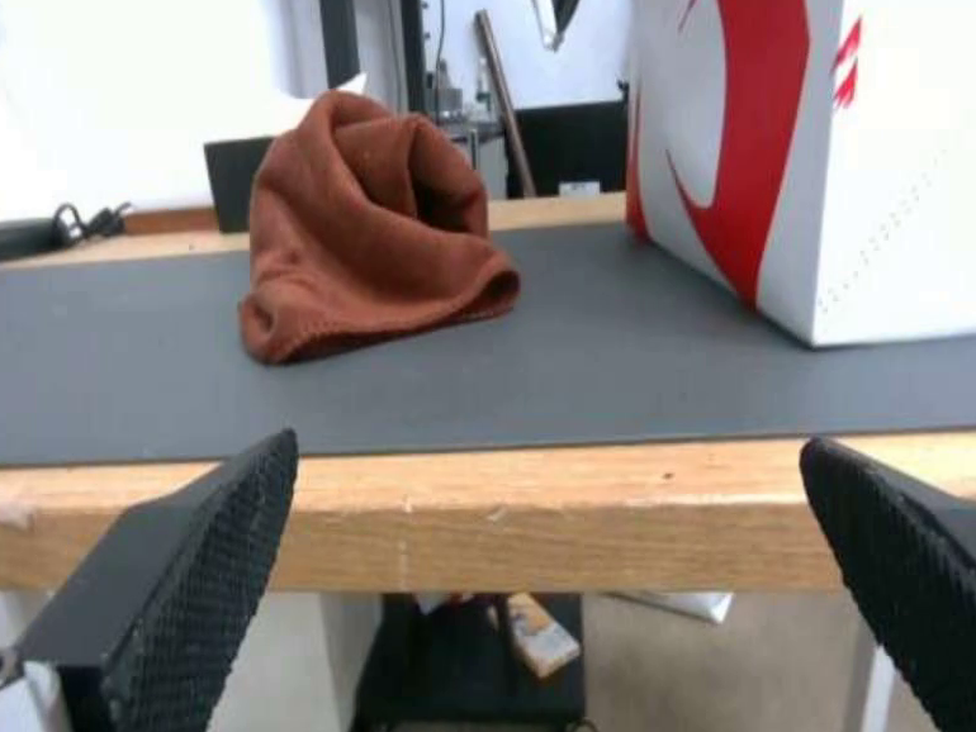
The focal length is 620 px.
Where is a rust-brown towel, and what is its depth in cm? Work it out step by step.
Location: (373, 250)
Opposite edges: (251, 241), (482, 188)
Size in pixels = sqrt((482 - 251)**2 + (241 - 188)**2) = 237 px
Actual size ~ 12.5 cm
Depth = focal length * actual size / size in pixels = 620 * 12.5 / 237 = 32.7 cm
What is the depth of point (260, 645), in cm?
108.6
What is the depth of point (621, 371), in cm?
24.4
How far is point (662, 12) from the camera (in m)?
0.35
